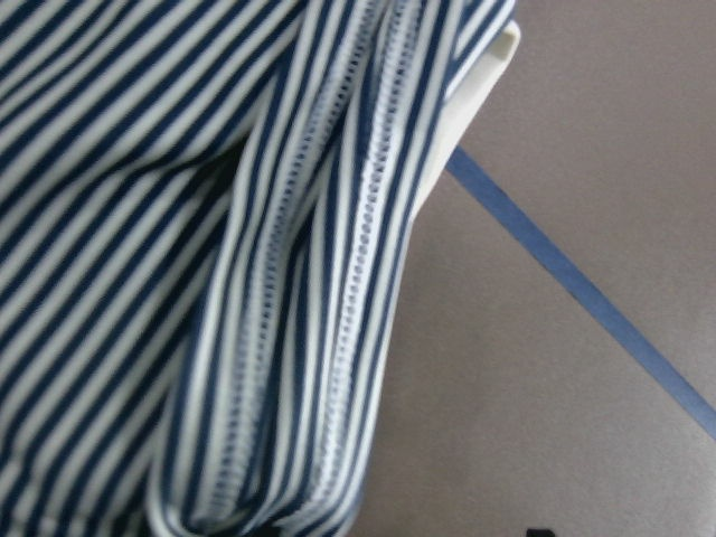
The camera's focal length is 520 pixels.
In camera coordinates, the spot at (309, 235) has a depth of 6 in.
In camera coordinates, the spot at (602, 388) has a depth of 8 in.
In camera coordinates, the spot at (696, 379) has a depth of 9 in.
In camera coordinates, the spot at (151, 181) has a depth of 5 in.
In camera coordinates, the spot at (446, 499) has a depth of 7 in.
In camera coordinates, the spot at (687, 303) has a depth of 9 in.
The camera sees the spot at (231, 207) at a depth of 6 in.
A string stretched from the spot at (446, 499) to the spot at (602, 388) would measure 3 in.
